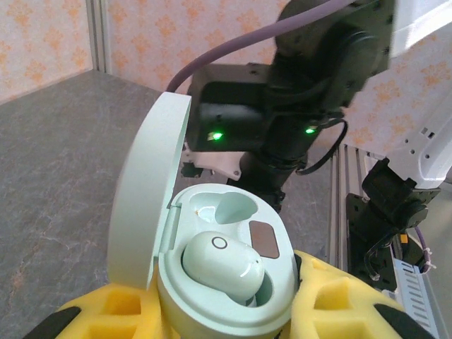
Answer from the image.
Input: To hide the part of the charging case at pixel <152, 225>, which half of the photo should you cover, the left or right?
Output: left
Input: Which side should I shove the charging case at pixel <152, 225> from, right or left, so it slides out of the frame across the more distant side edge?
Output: left
